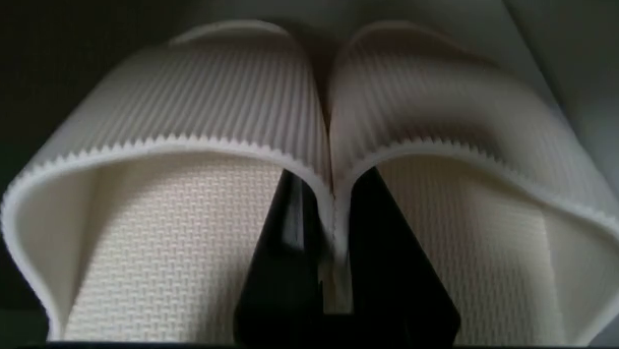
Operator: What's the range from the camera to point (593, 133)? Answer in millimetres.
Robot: Point (593, 133) sits about 176 millimeters away.
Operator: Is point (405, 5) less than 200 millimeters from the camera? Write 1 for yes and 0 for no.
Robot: 0
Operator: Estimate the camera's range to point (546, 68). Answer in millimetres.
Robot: 215 millimeters or so.
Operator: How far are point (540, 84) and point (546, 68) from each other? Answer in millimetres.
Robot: About 14 millimeters, straight-line.
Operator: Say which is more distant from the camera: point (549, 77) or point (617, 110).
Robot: Farther: point (549, 77)
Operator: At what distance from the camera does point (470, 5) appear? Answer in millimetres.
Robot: It's roughly 258 millimeters from the lens.
